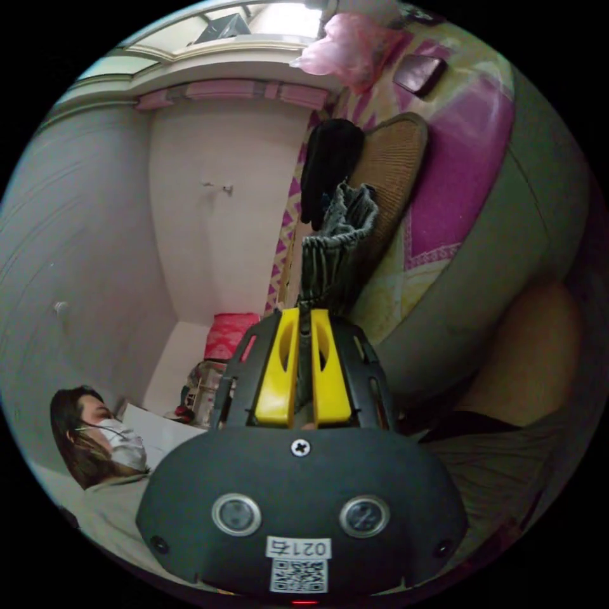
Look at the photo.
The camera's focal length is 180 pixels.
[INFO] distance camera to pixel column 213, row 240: 2.3m
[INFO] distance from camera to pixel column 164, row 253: 2.3m
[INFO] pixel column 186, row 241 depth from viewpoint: 2.2m
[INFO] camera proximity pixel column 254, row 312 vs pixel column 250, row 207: pixel column 250, row 207
